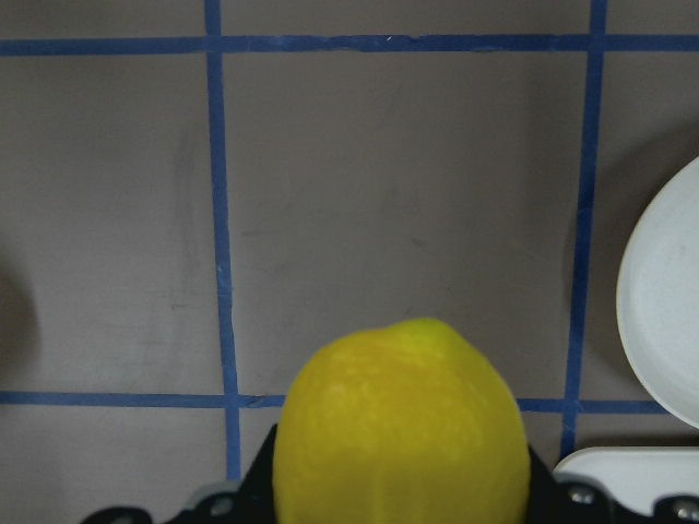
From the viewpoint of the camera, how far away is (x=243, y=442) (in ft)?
1.205

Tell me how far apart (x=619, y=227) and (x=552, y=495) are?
267 mm

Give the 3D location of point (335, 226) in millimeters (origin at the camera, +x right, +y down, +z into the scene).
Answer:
(-11, -24, 337)

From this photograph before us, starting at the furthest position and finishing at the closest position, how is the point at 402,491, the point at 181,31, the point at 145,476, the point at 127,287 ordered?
the point at 145,476 → the point at 127,287 → the point at 181,31 → the point at 402,491

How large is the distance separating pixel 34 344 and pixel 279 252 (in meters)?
0.189

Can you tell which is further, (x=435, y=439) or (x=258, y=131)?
(x=258, y=131)

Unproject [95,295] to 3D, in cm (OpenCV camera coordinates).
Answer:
(-17.7, 2.3, 35.1)

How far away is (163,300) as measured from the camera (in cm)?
35.0

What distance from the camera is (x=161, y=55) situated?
321 millimetres

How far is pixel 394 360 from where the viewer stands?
12.8 centimetres

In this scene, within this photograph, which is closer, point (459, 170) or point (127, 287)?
point (459, 170)

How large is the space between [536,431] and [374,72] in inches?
10.57

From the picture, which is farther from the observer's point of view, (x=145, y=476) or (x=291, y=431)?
(x=145, y=476)

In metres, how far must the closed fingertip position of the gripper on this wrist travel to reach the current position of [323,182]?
0.206

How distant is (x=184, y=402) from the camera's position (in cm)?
36.3

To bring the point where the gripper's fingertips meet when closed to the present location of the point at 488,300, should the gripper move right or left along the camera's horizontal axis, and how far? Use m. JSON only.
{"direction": "right", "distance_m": 0.081}

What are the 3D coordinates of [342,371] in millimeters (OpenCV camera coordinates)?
(-2, 28, 128)

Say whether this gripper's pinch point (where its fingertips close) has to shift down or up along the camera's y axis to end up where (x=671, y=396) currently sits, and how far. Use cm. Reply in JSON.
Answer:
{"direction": "down", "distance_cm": 3.1}

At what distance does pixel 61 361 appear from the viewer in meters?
0.361

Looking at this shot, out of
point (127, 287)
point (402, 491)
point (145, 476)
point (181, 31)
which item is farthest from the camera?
point (145, 476)

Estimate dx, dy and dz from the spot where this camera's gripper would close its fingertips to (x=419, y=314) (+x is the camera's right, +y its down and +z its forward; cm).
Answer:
(3.5, -2.2, 18.6)

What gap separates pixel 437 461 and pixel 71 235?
314mm

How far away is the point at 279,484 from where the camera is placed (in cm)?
12.7

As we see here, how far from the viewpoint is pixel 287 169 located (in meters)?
0.331

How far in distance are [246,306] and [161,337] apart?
65 millimetres

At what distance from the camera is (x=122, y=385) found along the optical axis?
0.363 meters

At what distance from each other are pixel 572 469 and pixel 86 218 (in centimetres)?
37.9
